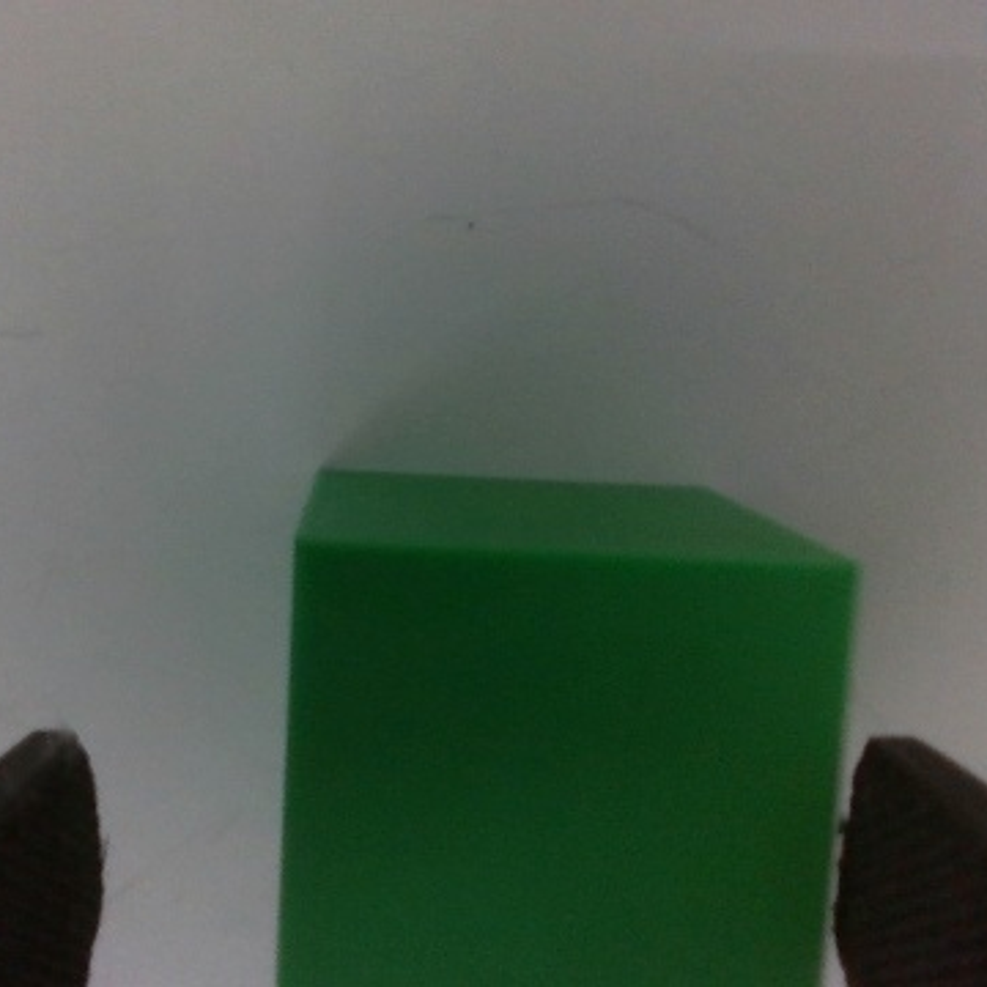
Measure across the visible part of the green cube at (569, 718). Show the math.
Real size ≈ 5.4 cm
Opposite edges: (290, 709), (846, 728)
Size in pixels = √((846 − 290)² + (728 − 709)²) = 556 px
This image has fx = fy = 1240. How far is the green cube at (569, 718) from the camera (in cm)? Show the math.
Depth = focal length × real size / size in pixels = 1240 × 5.4 / 556 = 12.0 cm
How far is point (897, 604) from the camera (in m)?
0.17
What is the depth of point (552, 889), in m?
0.12
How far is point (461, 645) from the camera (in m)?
0.11
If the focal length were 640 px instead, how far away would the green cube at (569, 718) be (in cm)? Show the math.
Depth = focal length × real size / size in pixels = 640 × 5.4 / 556 = 6.2 cm
